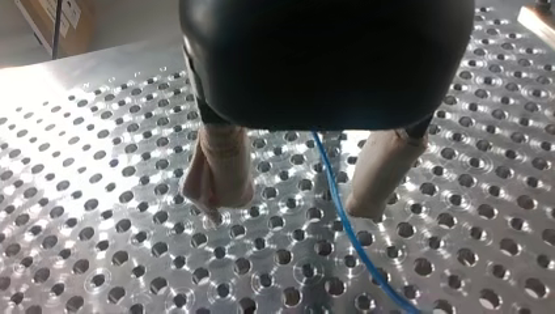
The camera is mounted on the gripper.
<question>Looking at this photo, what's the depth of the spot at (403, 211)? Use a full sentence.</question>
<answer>The spot at (403, 211) lies at roughly 19.8 centimeters from the camera.</answer>
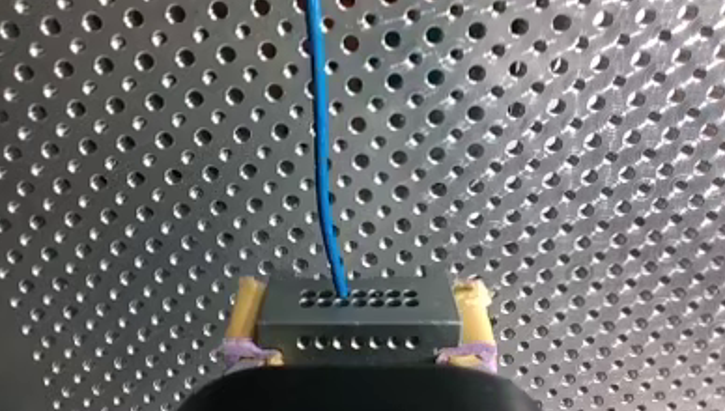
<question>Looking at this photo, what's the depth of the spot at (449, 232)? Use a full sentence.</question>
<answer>The spot at (449, 232) lies at roughly 31.4 centimeters from the camera.</answer>
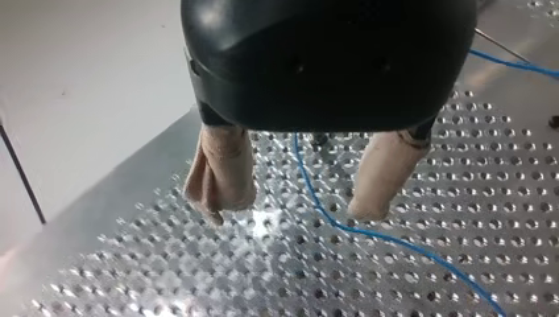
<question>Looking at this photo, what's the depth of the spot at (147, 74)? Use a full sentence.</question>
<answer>The spot at (147, 74) lies at roughly 42.5 centimeters from the camera.</answer>
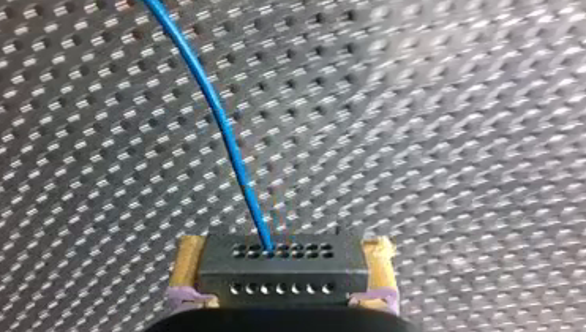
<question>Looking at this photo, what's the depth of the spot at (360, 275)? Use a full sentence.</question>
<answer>The spot at (360, 275) lies at roughly 11.3 centimeters from the camera.</answer>
